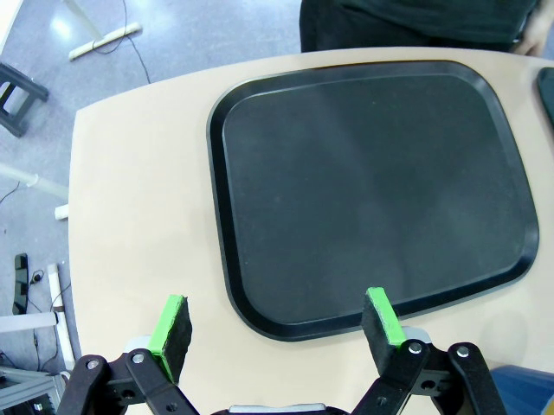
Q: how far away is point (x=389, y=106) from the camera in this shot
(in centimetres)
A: 31.0
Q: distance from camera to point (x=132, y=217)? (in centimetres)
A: 30.8
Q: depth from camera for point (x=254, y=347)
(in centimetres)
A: 27.8
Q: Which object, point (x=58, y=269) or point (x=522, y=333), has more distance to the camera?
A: point (x=58, y=269)
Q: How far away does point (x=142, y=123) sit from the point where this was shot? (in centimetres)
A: 32.7
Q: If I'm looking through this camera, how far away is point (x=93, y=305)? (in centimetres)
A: 29.3
